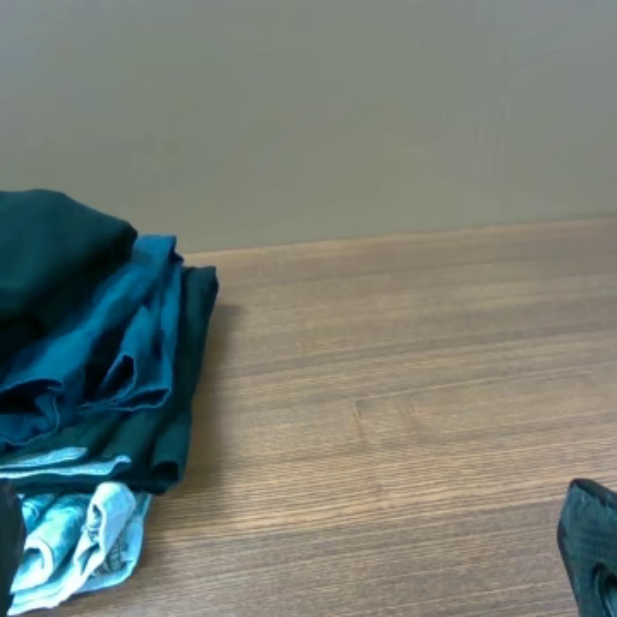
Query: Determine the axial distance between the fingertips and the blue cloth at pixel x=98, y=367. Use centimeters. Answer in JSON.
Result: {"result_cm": 18.9}
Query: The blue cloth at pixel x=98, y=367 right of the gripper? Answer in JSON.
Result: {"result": false}
